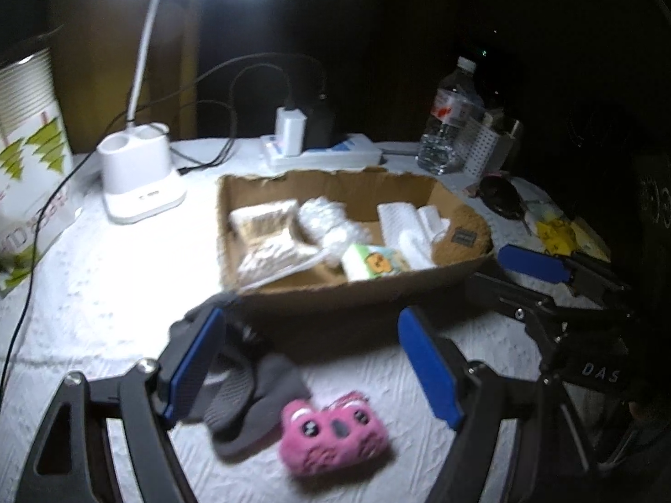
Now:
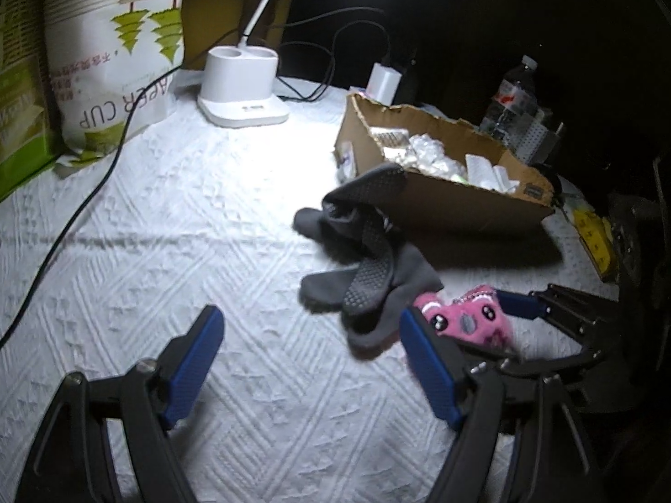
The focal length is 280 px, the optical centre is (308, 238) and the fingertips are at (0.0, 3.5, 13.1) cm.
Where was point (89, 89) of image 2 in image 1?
out of view
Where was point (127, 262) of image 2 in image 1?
[52, 380]
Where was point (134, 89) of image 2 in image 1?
[34, 212]
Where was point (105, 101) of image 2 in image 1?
[14, 228]
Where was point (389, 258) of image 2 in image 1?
[249, 373]
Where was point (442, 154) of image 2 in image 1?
[342, 218]
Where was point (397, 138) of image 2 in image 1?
[275, 219]
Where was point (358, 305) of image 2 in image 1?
[214, 422]
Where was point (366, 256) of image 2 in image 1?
[234, 367]
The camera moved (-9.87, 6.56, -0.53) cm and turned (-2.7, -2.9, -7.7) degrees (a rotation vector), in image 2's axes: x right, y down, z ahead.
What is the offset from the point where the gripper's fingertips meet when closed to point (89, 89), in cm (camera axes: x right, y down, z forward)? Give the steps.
In image 1: out of view, so can't triangulate
Depth by eye ≈ 15.5 cm
Right of the camera ≈ -18.4 cm
Down from the camera ≈ -12.4 cm
Offset = (right, down, depth) − fingertips = (-18.4, -12.4, 15.5) − (0.0, 3.5, 13.1) = (-18.4, -15.9, 2.4) cm
Would the fingertips close on that exact spot? no
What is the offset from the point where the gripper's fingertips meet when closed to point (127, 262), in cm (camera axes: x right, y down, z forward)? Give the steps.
In image 1: (52, 380)
Lens distortion: too large to triangulate
Depth by eye ≈ 15.2 cm
Right of the camera ≈ -11.7 cm
Down from the camera ≈ 1.6 cm
Offset = (right, down, depth) − fingertips = (-11.7, 1.6, 15.2) − (0.0, 3.5, 13.1) = (-11.7, -1.9, 2.1) cm
Would the fingertips close on that exact spot? no
